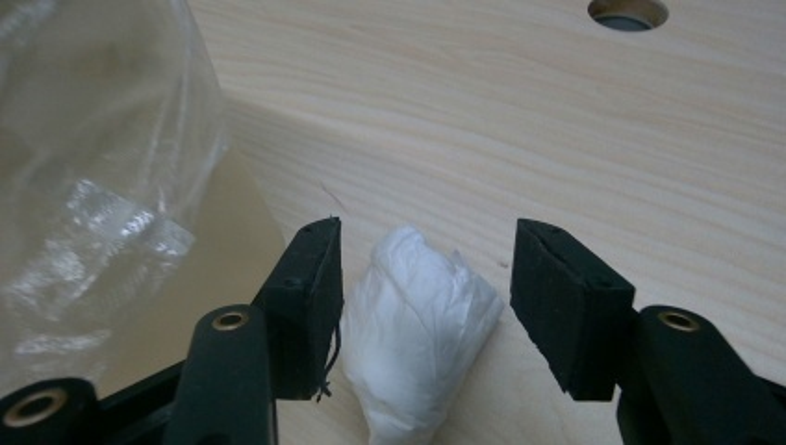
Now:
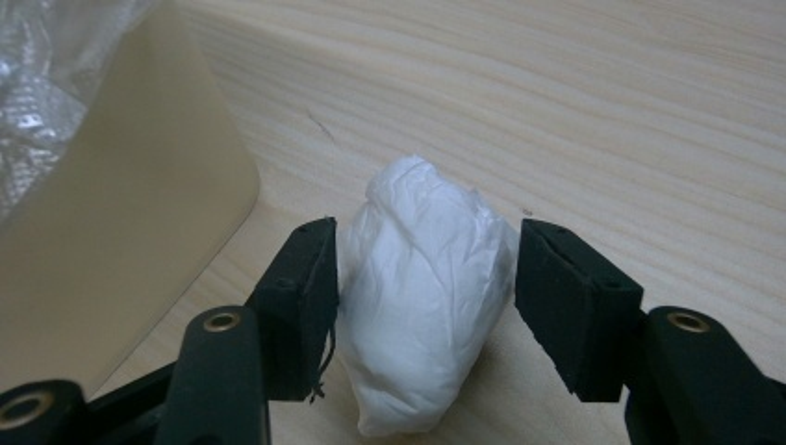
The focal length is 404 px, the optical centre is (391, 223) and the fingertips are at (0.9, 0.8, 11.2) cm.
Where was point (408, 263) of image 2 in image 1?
[402, 315]
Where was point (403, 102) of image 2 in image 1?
[400, 174]
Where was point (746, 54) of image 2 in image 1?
[684, 121]
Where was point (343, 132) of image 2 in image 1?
[352, 201]
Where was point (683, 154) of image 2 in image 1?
[631, 210]
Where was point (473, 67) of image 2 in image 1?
[458, 141]
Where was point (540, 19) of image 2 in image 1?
[513, 96]
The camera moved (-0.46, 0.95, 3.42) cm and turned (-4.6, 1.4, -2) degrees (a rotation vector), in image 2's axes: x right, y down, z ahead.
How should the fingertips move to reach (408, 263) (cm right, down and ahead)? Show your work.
Same point in image 1: (402, 315)
Lens distortion: small
Without the rotation = (402, 315) rotated by (4.6, -1.4, 2) degrees = (389, 282)
Disparity in x = 389 - 408 = -19 px
Pixels from centre = 389 - 391 = -2 px
Depth = (focal length × move right - pixels from centre × move ahead) / disparity = (404 × (-0.46) - (-2) × 3.42) / (-19) = (-185.84 - (-6.84)) / (-19) = -179 / (-19) = 9.4 cm
Right of the camera = (x - centre x) × depth / focal length = (408 - 391) × 9.4 / 404 = 0.4 cm
Down from the camera = (y - centre y) × depth / focal length = (263 - 223) × 9.4 / 404 = 0.9 cm
From the fingertips = (right, down, depth) - fingertips = (0.4, 0.9, 9.4) - (0.9, 0.8, 11.2) = (-0.5, 0.1, -1.8) cm
Would closing now pinch that exact spot? yes
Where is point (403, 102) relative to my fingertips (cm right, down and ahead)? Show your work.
Same point in image 1: (400, 174)
Lens distortion: small
Without the rotation = (400, 174) rotated by (4.6, -1.4, 2) degrees = (392, 141)
Disparity in y = 141 - 102 = 39 px
Pixels from centre = 141 - 223 = -82 px
Depth = (focal length × move down - pixels from centre × move ahead) / disparity = (404 × 0.95 - (-82) × 3.42) / 39 = (383.8 - (-280.44)) / 39 = 664.24 / 39 = 17.0 cm
Right of the camera = (x - centre x) × depth / focal length = (403 - 391) × 17.0 / 404 = 0.5 cm
Down from the camera = (y - centre y) × depth / focal length = (102 - 223) × 17.0 / 404 = -5.1 cm
From the fingertips = (right, down, depth) - fingertips = (0.5, -5.1, 17.0) - (0.9, 0.8, 11.2) = (-0.4, -5.9, 5.8) cm
Would closing now pinch that exact spot? no
